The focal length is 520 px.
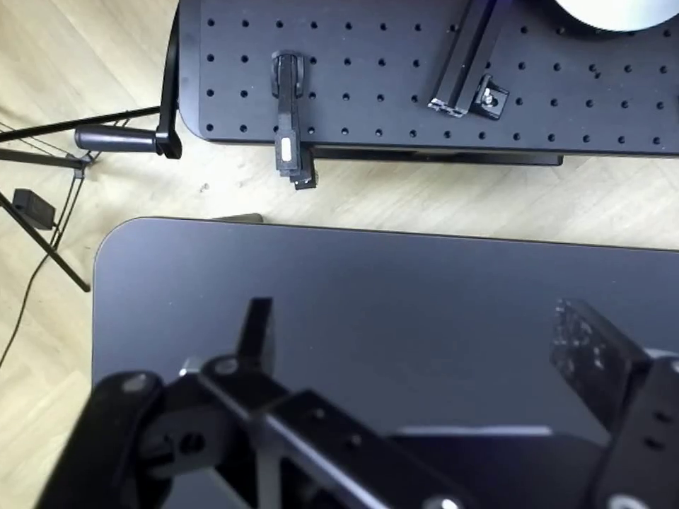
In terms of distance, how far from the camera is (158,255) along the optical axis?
48.0 centimetres

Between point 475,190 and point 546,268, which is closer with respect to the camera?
point 546,268

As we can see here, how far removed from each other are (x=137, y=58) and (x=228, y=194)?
1.440ft

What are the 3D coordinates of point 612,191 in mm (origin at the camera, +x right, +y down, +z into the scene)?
(681, -157, 1328)

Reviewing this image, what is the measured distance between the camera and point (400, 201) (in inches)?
52.87

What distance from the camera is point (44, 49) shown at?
1367 mm

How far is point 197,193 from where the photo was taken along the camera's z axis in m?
1.362

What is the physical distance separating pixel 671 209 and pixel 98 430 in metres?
1.523

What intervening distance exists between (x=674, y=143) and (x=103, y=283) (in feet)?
1.734

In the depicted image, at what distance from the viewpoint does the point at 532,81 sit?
0.460 m

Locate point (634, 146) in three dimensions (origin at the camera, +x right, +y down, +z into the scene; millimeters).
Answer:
(258, -94, 465)

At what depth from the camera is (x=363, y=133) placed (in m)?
0.463

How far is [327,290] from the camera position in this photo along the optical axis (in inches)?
19.11

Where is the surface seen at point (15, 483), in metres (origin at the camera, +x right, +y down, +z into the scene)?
(-0.955, 0.677, 1.491)

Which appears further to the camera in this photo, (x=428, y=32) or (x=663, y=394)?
(x=428, y=32)

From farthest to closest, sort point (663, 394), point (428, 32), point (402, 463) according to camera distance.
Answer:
point (428, 32)
point (663, 394)
point (402, 463)

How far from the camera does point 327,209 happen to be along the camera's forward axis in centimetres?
135.5

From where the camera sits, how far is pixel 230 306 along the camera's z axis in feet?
1.594

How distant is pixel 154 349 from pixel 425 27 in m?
0.383

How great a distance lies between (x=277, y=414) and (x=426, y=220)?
128.2 centimetres

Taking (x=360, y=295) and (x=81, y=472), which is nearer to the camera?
(x=81, y=472)

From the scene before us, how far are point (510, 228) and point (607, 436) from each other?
900mm

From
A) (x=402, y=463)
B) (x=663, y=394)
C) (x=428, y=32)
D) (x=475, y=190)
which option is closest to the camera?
(x=402, y=463)
